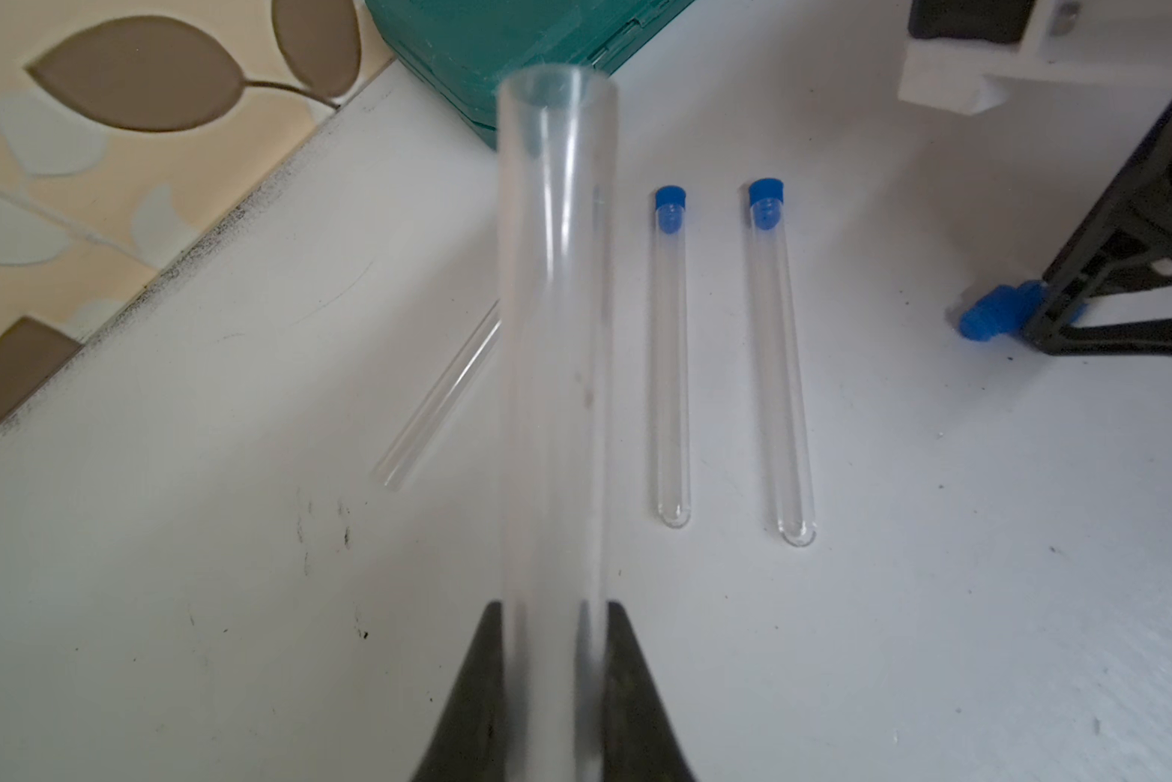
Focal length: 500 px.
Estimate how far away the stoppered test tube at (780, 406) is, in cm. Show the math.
Actual size ≈ 16.2 cm
Edge pixels: (758, 180), (794, 545)
Size in the image = sqrt((794 - 758)^2 + (545 - 180)^2) = 367 px
Distance = focal length * actual size / size in the image = 500 * 16.2 / 367 = 22.1 cm
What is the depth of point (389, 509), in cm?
25.6
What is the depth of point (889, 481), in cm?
19.9
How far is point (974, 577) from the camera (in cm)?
18.0
